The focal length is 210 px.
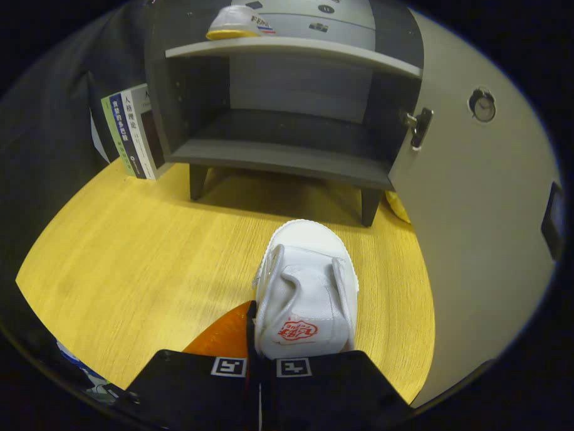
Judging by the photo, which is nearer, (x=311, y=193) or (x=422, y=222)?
(x=422, y=222)

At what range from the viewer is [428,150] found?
16.9 centimetres

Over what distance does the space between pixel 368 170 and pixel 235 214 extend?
9.07 inches

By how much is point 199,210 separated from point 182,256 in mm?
110

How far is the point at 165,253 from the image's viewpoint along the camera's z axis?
0.274m

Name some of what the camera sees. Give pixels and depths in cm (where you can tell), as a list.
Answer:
- door (477, 239)
- open cabinet (292, 82): 39.6 cm
- white shoe (308, 290)

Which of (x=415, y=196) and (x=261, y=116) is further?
(x=261, y=116)

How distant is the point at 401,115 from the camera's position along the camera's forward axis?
236 millimetres

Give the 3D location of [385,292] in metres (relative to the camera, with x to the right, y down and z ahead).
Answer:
(0.150, 0.129, 0.262)

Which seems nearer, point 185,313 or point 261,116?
point 185,313

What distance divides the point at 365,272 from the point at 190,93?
430 millimetres

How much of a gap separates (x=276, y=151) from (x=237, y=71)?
0.325 meters

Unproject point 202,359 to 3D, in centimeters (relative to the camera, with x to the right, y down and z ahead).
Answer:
(-3.3, 6.9, 5.9)

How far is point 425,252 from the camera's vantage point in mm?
165

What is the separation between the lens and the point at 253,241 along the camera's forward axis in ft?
1.018

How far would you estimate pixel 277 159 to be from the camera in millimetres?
266

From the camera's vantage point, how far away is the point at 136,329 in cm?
17.5

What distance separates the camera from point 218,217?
34.0 centimetres
